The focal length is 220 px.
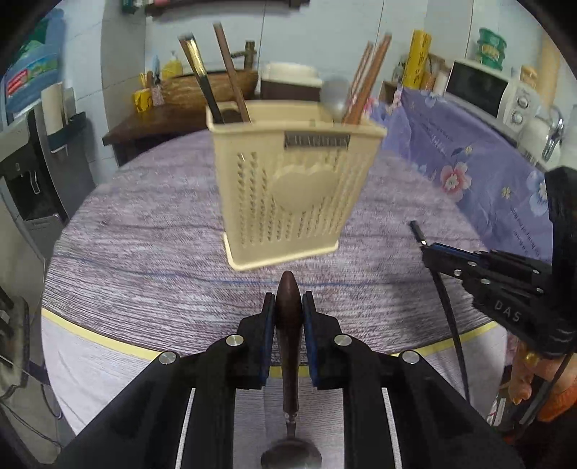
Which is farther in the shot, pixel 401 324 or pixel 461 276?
pixel 401 324

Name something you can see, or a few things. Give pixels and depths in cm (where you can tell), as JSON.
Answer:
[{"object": "yellow edge band", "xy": [90, 336]}, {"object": "microwave", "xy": [480, 90]}, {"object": "water dispenser", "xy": [32, 173]}, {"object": "spoon", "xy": [289, 325], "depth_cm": 11.2}, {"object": "cream perforated utensil basket", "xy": [289, 188], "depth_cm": 17.1}, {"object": "purple floral cover", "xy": [469, 162], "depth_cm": 52.2}]

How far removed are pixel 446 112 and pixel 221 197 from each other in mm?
926

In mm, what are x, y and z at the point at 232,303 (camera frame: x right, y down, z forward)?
(-55, 60, 205)

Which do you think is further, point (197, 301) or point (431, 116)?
point (431, 116)

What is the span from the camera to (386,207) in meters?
0.343

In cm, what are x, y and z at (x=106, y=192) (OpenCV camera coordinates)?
(-33.7, -9.2, 29.7)

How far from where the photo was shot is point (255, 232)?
0.201 metres

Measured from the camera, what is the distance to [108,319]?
0.165 metres

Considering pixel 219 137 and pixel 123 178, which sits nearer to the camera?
pixel 219 137

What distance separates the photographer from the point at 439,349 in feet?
0.604

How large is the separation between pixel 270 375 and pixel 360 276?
5.84 inches

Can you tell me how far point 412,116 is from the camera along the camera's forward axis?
2.558 feet

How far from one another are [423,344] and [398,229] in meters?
0.178

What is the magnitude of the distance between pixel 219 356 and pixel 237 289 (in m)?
0.150

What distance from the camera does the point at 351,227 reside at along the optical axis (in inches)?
11.80

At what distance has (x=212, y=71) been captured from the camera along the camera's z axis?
2.410 ft

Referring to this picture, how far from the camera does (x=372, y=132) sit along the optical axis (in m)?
0.152
